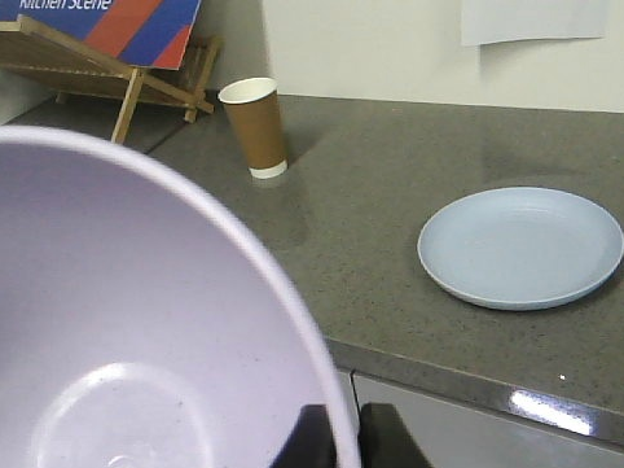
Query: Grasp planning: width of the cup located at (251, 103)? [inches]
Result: 2.8
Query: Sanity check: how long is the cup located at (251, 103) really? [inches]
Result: 5.9
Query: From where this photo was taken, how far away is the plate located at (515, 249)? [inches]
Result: 30.1
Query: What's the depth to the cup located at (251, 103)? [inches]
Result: 36.8
